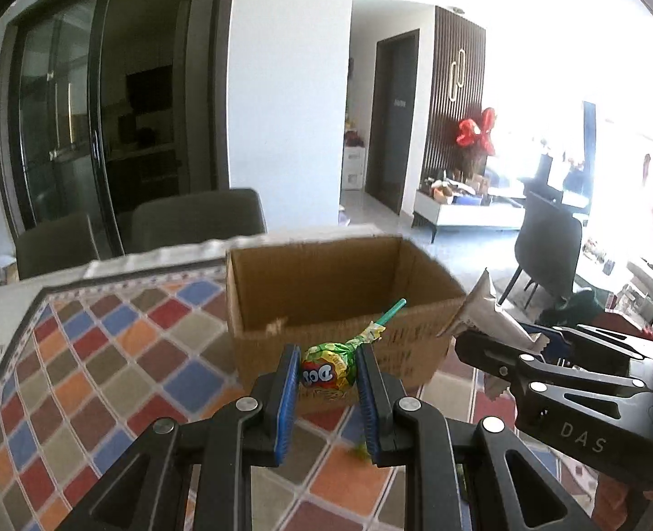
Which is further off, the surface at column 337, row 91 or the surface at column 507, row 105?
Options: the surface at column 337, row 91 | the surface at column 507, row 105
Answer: the surface at column 507, row 105
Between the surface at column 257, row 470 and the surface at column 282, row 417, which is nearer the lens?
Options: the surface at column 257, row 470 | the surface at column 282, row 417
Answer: the surface at column 282, row 417
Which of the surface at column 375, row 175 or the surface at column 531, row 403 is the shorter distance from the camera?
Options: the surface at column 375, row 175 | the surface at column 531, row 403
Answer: the surface at column 531, row 403
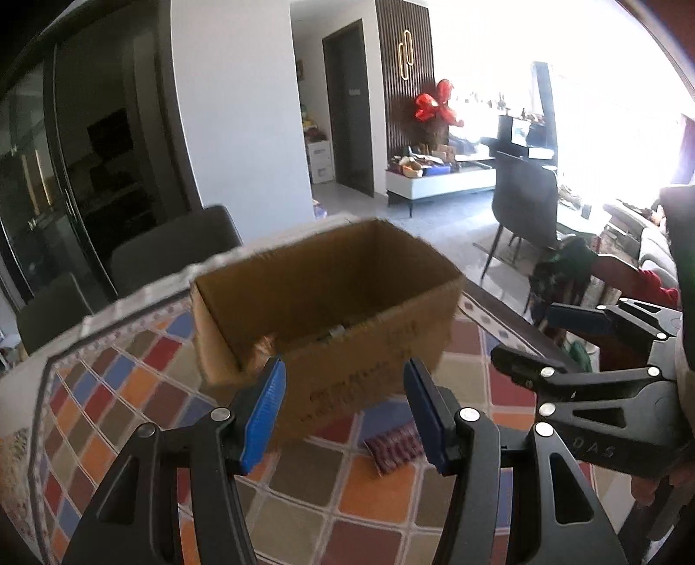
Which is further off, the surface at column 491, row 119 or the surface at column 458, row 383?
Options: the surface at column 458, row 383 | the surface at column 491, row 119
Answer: the surface at column 491, row 119
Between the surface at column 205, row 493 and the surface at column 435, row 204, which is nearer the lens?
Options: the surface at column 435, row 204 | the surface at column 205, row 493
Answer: the surface at column 205, row 493
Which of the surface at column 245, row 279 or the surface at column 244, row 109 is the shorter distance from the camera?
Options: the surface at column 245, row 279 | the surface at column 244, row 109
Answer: the surface at column 245, row 279
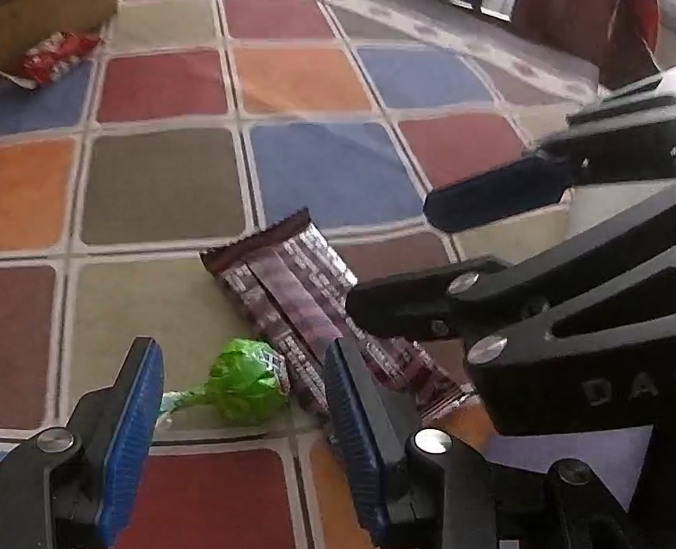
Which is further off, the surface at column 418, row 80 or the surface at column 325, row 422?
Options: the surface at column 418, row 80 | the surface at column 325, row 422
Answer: the surface at column 418, row 80
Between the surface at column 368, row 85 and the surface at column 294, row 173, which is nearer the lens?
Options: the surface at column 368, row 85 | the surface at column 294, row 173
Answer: the surface at column 294, row 173
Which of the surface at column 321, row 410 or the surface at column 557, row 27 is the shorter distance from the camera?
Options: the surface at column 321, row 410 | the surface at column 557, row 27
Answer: the surface at column 321, row 410
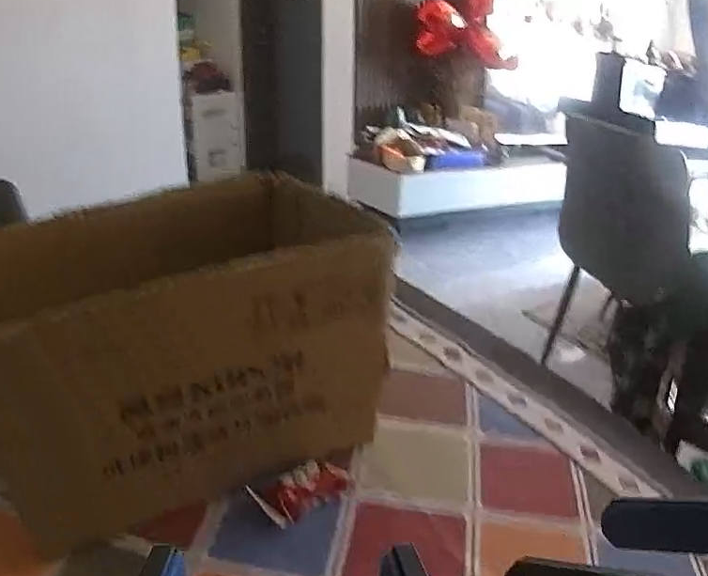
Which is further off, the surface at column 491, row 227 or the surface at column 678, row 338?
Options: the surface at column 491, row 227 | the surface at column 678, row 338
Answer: the surface at column 491, row 227
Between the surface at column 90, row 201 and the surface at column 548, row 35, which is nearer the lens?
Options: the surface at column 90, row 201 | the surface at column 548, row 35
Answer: the surface at column 90, row 201
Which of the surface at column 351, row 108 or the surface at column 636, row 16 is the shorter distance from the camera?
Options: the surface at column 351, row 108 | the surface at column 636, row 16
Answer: the surface at column 351, row 108
